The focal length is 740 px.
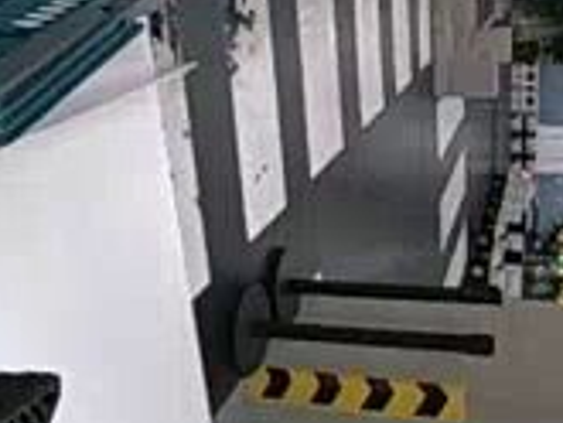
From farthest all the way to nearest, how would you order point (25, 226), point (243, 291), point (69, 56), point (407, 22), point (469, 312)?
point (407, 22) → point (469, 312) → point (243, 291) → point (25, 226) → point (69, 56)

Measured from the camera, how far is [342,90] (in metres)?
3.834

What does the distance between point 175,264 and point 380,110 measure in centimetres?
408.5

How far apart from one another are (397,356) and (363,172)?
1.718 metres

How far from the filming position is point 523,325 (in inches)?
116.61

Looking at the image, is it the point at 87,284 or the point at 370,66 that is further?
the point at 370,66

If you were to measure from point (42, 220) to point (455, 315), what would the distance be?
114.67 inches

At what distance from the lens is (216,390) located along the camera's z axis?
2557 millimetres

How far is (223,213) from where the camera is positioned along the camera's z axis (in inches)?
100.42

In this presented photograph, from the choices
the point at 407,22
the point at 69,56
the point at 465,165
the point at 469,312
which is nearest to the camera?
the point at 69,56

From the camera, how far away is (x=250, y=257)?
2.781m

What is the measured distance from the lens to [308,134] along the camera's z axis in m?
3.355

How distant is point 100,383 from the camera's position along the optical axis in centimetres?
58.5

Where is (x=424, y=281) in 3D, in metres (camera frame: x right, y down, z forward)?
(1.269, 0.611, 6.480)

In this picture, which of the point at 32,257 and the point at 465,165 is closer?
the point at 32,257

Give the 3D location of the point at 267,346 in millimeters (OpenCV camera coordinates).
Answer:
(-45, 514, 2884)

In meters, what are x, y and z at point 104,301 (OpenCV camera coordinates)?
(-0.135, 0.069, 0.584)

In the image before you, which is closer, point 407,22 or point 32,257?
point 32,257

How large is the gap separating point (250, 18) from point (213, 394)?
52.11 inches

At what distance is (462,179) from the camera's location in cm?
886.4

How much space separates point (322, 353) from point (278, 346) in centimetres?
17.8

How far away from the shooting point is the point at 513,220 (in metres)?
10.776

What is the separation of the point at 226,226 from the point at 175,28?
0.728 m
